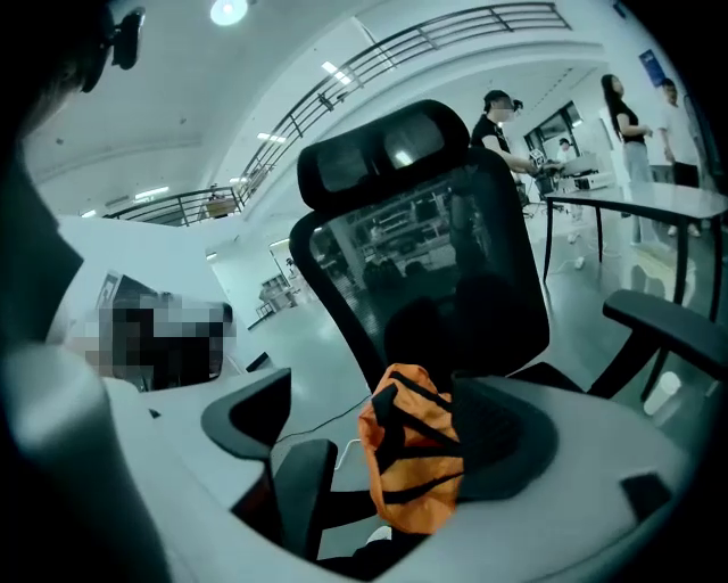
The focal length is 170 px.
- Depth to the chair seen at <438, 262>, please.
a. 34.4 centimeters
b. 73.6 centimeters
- a. 34.4 centimeters
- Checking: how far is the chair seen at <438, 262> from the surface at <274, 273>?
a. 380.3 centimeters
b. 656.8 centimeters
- b. 656.8 centimeters
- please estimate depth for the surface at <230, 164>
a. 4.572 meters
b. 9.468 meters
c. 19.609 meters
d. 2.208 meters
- a. 4.572 meters
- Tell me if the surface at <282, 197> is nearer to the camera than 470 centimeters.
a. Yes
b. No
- a. Yes
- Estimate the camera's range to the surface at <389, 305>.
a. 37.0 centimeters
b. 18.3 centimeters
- a. 37.0 centimeters
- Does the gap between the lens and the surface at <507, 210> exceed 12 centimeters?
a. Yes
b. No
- a. Yes
